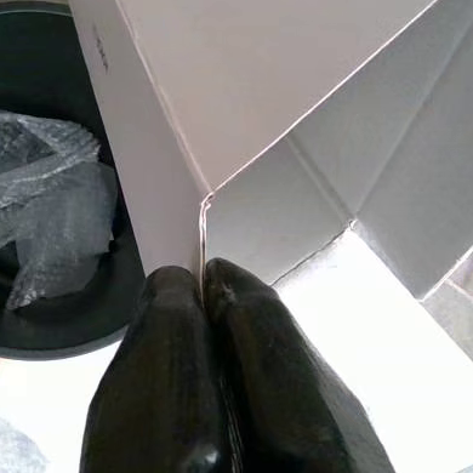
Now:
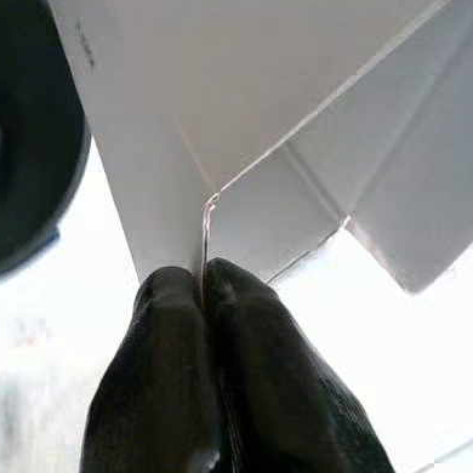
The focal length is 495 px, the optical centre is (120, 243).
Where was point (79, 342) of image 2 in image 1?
hidden
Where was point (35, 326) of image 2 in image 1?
hidden
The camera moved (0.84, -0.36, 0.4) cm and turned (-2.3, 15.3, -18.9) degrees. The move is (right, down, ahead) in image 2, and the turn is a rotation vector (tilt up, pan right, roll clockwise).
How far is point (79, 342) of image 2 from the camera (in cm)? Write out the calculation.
Same point in image 1: hidden, so can't triangulate
Depth ≈ 78.4 cm
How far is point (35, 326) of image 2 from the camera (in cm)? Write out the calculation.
Same point in image 1: hidden, so can't triangulate
Depth ≈ 74.3 cm
